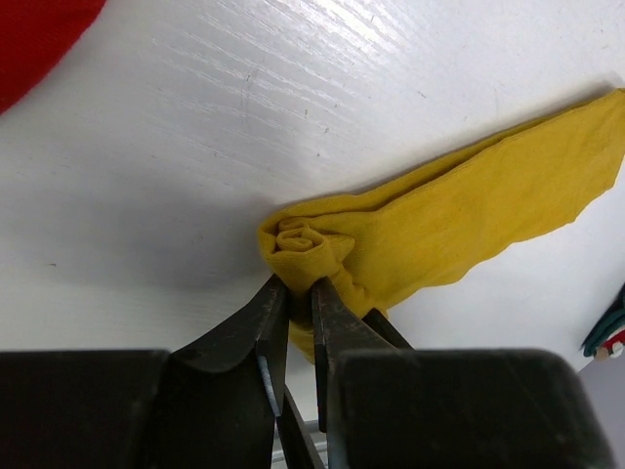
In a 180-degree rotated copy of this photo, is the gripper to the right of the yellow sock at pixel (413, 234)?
yes
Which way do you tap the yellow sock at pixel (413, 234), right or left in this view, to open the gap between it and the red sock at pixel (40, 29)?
right
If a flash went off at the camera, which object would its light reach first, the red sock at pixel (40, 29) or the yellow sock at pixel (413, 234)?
the red sock
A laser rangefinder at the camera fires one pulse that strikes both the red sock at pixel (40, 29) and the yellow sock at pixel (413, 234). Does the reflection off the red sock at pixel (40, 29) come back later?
no
